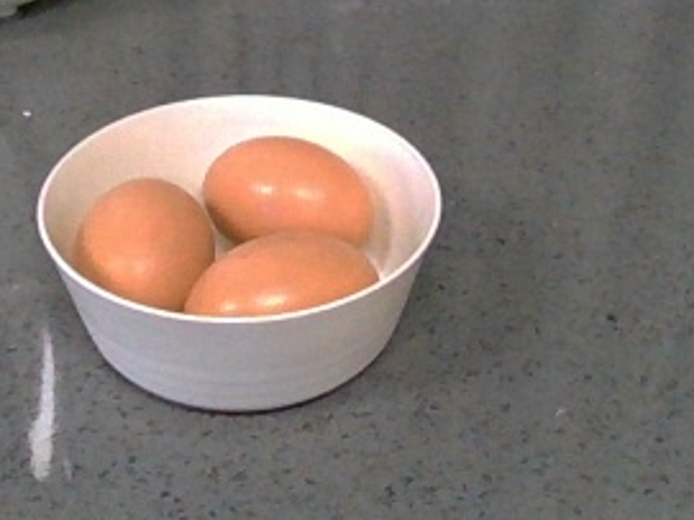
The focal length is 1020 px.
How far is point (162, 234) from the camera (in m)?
0.30
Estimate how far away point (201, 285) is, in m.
0.29
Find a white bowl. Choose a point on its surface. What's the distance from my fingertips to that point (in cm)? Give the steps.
Where the fingertips would meet: pixel (369, 378), depth: about 10.0 cm
White bowl: pixel (277, 359), depth: about 27.3 cm
Forward = object depth - fingertip depth = 27.3 - 10.0 = 17.3 cm
Right of the fingertips: about -1.1 cm
Down from the fingertips: about 3.4 cm
Straight-line distance = sqrt(forward^2 + right^2 + down^2) = sqrt(17.3^2 + (-1.1)^2 + 3.4^2) = 17.7 cm
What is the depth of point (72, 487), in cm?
26.9
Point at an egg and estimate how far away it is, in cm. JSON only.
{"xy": [147, 244], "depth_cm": 29.6}
